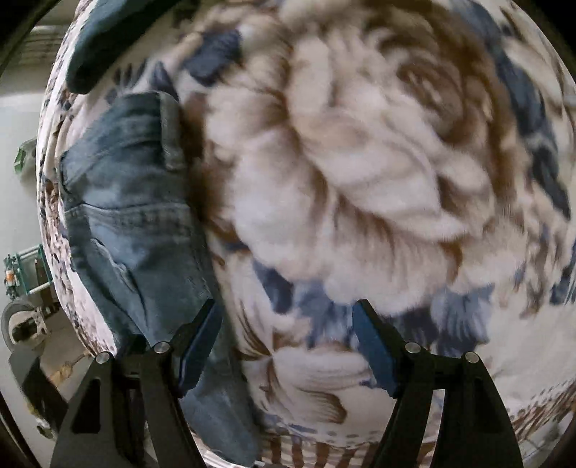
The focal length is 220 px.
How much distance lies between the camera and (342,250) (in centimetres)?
10.5

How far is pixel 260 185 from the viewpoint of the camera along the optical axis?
0.363 ft

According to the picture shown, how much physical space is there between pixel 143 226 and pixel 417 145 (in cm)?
15.4

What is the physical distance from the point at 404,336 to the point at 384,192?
7.9 cm

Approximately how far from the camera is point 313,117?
9.1 cm

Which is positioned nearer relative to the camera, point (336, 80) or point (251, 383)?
point (336, 80)

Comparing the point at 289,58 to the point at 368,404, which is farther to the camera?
the point at 368,404

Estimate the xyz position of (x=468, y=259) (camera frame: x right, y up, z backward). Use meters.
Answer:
(0.089, -0.007, -0.079)

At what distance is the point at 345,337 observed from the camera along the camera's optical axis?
0.117 meters

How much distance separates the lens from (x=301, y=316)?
125 millimetres

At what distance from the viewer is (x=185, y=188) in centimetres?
12.5

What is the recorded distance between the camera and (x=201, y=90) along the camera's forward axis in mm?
106

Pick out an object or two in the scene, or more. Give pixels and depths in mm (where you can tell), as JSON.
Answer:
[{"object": "teal rack", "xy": [32, 266]}, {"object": "dark teal cushion", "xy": [107, 39]}, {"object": "pants", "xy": [137, 223], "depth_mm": 115}, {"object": "blanket", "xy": [360, 179], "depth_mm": 92}]

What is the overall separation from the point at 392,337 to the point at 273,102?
4.77 inches

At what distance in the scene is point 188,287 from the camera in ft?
0.447

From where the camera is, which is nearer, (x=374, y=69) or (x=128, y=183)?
(x=374, y=69)

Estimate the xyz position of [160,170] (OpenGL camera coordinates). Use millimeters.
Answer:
(-76, 46, -115)
